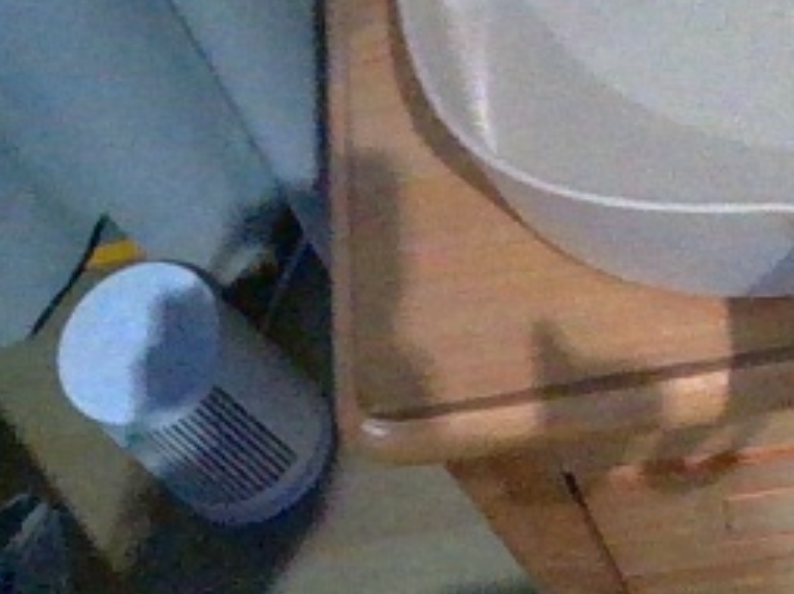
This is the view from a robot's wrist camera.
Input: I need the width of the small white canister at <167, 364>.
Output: The small white canister at <167, 364> is roughly 10.9 centimetres across.
